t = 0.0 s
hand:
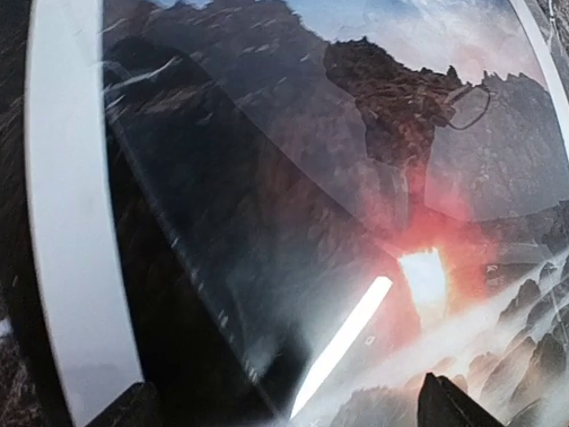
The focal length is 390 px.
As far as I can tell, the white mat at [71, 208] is 4.3 inches from the camera.
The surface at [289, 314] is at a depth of 5.1 inches.
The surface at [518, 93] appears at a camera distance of 7.7 inches.
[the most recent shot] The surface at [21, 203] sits 4.1 inches from the camera.
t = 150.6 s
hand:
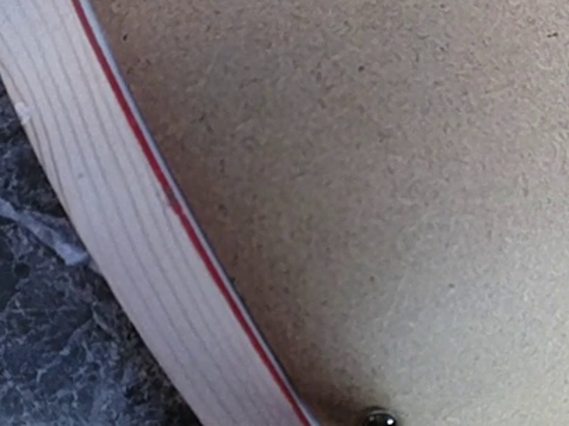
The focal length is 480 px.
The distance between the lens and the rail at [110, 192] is 3.1 inches.
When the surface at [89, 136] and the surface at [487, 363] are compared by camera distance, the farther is the surface at [487, 363].
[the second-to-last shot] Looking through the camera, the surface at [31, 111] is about 4.2 inches away.
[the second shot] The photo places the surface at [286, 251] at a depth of 3.5 inches.
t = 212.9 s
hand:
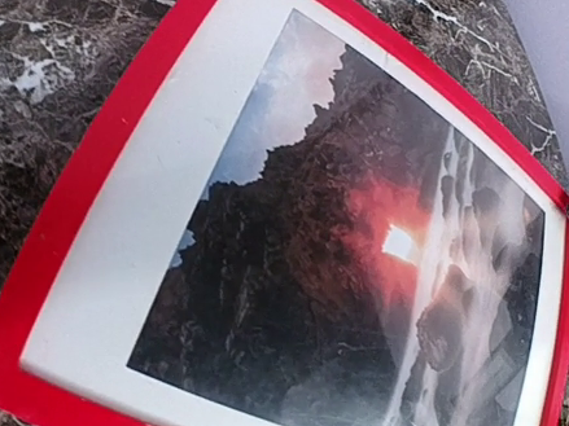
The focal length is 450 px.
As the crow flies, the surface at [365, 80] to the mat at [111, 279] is 8.9 inches.
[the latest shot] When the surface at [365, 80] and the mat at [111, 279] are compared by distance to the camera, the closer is the mat at [111, 279].
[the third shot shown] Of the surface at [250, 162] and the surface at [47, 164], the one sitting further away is the surface at [250, 162].
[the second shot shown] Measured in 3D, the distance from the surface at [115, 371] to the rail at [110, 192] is 1.6 inches.
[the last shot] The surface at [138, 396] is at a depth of 7.5 inches.
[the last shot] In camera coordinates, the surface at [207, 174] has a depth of 9.4 inches.
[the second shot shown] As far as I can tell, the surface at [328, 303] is 3.6 inches from the camera.
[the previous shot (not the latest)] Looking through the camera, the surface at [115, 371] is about 3.8 inches away.
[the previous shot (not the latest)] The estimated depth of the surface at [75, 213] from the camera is 3.1 inches.
